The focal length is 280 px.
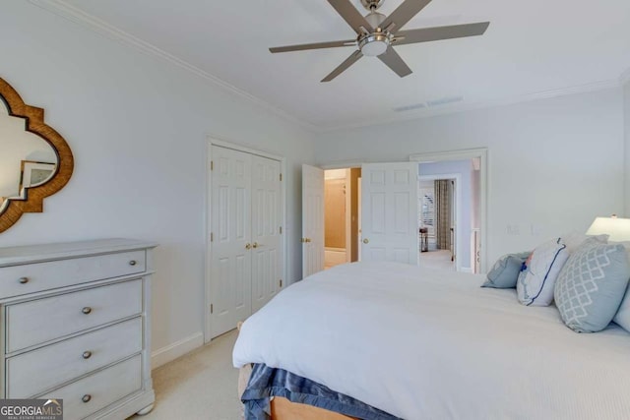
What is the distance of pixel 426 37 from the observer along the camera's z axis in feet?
5.34

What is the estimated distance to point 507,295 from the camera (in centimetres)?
170

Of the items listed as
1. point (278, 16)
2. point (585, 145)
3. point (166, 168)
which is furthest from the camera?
point (585, 145)

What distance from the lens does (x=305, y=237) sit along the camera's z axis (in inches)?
161

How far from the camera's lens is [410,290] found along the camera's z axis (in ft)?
5.79

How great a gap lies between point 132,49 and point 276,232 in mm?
2431

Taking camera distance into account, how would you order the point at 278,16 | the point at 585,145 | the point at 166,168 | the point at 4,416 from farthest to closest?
the point at 585,145 → the point at 166,168 → the point at 278,16 → the point at 4,416

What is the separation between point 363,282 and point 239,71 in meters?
2.29

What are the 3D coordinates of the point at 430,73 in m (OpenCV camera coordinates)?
(1.14, -1.34, 2.73)

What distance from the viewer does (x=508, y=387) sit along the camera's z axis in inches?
39.4

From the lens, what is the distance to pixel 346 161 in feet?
14.5

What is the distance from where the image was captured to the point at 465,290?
1.80 m

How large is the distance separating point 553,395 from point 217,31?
2.77 metres

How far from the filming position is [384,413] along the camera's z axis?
1215 mm

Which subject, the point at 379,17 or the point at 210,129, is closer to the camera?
the point at 379,17

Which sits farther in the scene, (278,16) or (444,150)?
(444,150)

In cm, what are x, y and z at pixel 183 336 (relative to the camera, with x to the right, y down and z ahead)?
(-123, 119, 260)

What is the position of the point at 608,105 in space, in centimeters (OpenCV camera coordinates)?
(309, -110, 293)

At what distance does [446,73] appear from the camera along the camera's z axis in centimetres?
273

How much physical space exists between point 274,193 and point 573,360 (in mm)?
3234

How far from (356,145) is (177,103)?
8.64 feet

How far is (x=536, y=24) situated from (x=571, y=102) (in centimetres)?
166

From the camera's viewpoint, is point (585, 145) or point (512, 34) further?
point (585, 145)
